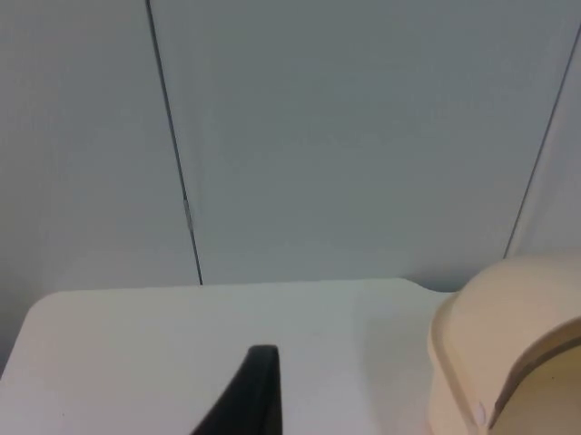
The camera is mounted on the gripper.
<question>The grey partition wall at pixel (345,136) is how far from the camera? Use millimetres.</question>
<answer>about 589 mm</answer>
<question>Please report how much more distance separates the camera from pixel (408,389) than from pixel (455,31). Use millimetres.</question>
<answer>about 94 mm</answer>
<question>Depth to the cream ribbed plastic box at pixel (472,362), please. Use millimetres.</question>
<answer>about 453 mm</answer>
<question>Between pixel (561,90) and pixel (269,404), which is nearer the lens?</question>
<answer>pixel (269,404)</answer>
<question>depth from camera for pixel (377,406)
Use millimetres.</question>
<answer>about 598 mm</answer>
